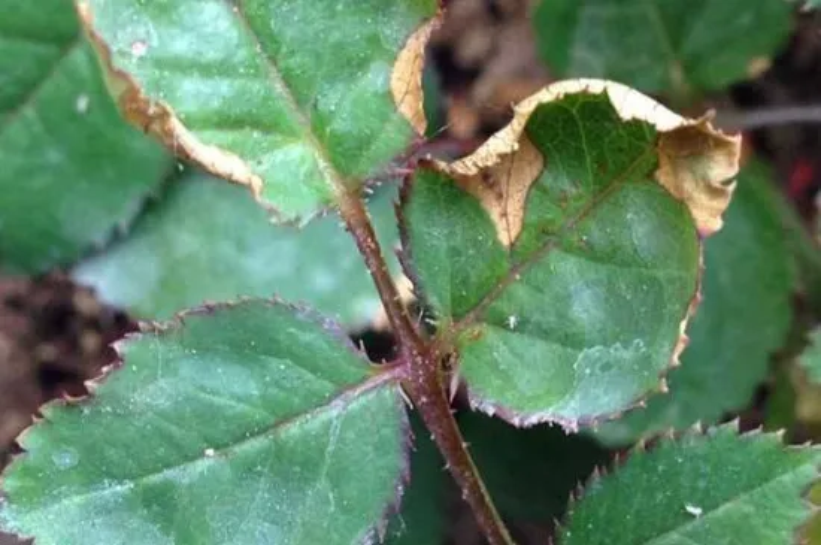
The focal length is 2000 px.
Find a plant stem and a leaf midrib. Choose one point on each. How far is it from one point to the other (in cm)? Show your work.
Plant stem: at (378, 269), depth ≈ 17.9 cm
Leaf midrib: at (247, 439), depth ≈ 17.7 cm
Difference across the image ≈ 1.9 cm
Depth difference = 17.9 − 17.7 = 0.2 cm
Distance = √(difference across the image² + depth difference²) = √(1.9² + 0.2²) = 1.9 cm
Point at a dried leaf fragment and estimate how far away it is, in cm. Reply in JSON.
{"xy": [676, 157], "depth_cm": 17.3}
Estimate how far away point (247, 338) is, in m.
0.18
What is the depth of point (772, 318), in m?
0.23
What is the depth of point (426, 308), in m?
0.18
